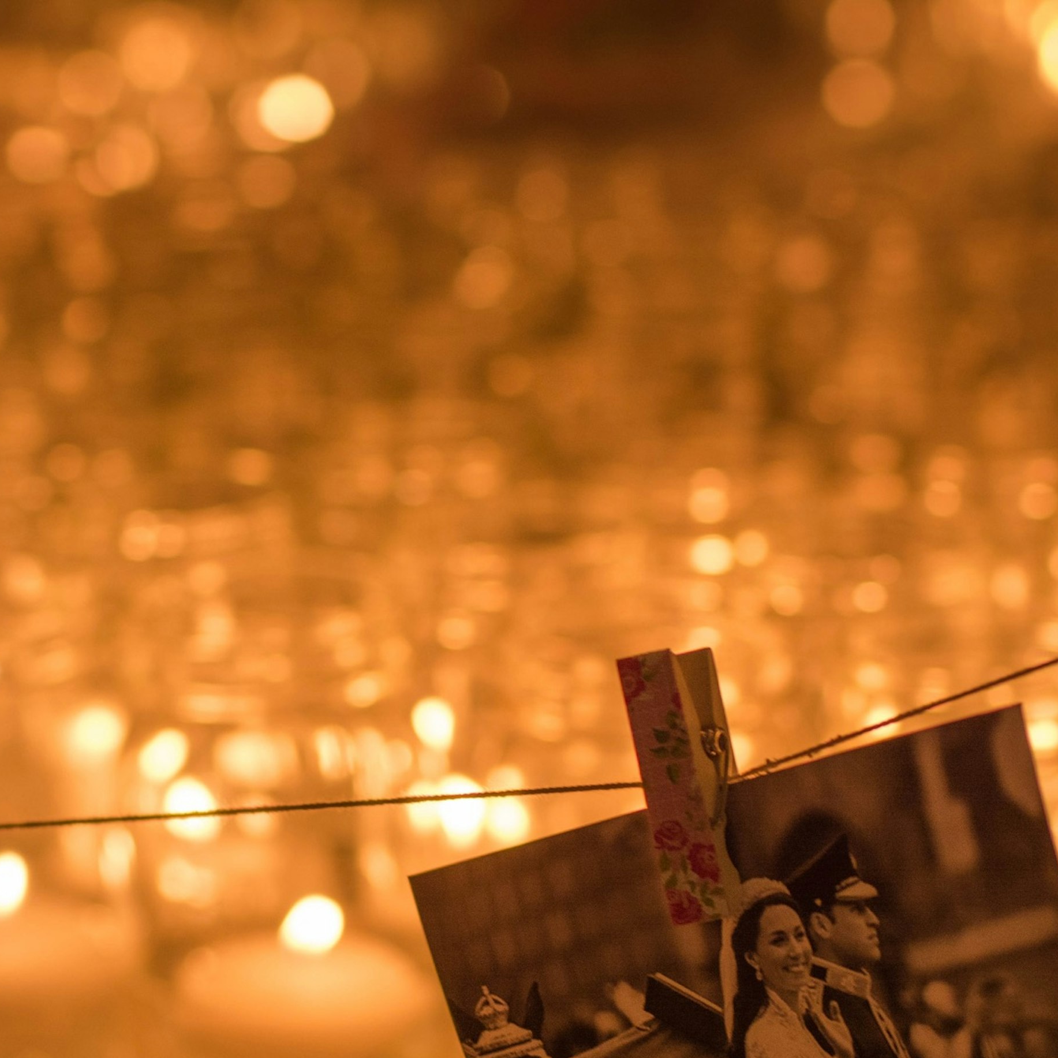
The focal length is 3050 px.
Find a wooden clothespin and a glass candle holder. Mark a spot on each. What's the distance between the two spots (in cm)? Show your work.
Wooden clothespin: pixel (685, 776), depth ~ 44.0 cm
Glass candle holder: pixel (0, 998), depth ~ 62.5 cm
Offset across the image ~ 13.1 cm
Depth offset = 62.5 - 44.0 = 18.5 cm
Distance = sqrt(offset across the image**2 + depth offset**2) = sqrt(13.1**2 + 18.5**2) = 22.7 cm
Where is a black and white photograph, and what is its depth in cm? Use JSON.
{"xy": [798, 1039], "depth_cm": 44.5}
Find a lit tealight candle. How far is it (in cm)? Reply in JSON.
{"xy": [4, 946], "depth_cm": 64.1}
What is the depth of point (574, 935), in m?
0.45
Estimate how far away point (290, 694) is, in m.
0.62
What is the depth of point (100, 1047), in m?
0.64
